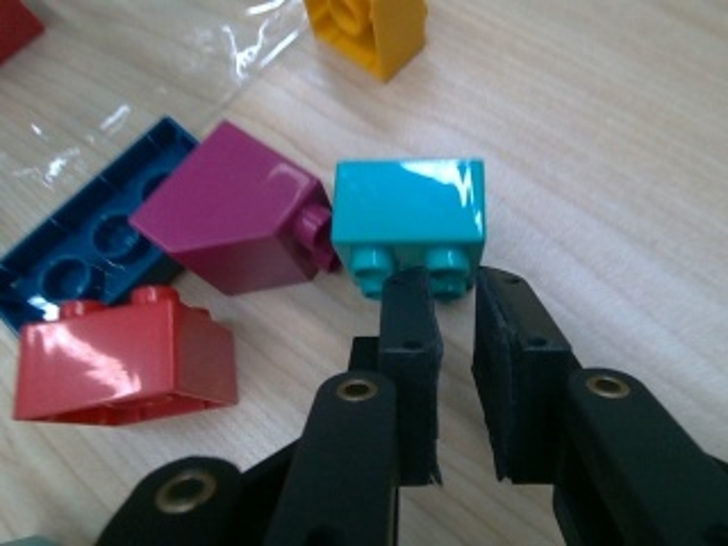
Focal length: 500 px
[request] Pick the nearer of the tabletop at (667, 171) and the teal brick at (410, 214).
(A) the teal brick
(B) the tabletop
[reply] (A)
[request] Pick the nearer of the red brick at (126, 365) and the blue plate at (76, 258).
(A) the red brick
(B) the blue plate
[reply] (A)
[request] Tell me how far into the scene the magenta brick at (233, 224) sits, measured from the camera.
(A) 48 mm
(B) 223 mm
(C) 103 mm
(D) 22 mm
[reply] (C)
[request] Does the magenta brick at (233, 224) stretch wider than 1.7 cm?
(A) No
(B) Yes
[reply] (B)
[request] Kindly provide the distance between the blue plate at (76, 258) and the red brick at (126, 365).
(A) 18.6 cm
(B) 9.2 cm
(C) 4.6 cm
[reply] (C)
